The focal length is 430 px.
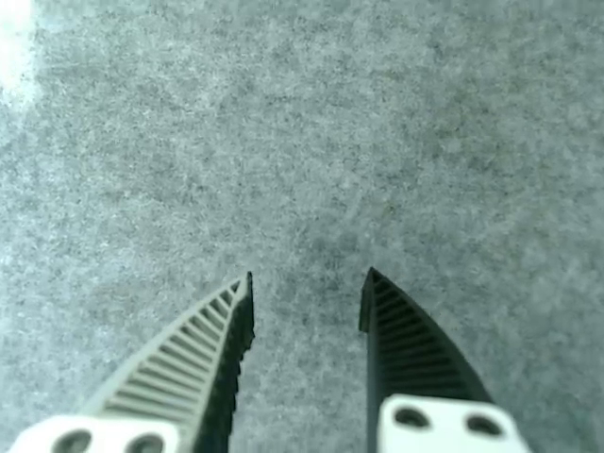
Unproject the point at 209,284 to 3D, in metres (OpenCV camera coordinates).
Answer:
(-0.035, 0.022, 0.163)

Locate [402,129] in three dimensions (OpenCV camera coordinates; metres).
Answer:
(0.040, -0.039, 0.169)

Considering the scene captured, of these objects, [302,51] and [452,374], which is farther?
[302,51]

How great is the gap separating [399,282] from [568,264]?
0.066m

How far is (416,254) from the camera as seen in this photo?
165mm

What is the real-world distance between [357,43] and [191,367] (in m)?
0.139

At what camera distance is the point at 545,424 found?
16.2 centimetres

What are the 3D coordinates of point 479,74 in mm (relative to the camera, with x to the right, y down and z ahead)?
(72, -62, 172)

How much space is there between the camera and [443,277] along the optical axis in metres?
0.165

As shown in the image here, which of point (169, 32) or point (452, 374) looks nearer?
point (452, 374)

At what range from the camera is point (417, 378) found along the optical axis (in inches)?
3.54

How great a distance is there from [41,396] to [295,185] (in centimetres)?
12.3

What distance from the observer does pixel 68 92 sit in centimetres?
16.7

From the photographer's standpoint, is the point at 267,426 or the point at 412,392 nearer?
the point at 412,392

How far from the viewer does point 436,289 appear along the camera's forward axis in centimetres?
16.4

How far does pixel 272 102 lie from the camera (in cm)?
16.8

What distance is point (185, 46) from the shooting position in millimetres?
170

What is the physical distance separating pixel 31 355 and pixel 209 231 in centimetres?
7.9

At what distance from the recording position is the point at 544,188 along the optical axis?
6.66 inches

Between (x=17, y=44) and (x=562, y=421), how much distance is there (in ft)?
0.843

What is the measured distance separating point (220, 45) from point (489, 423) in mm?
157
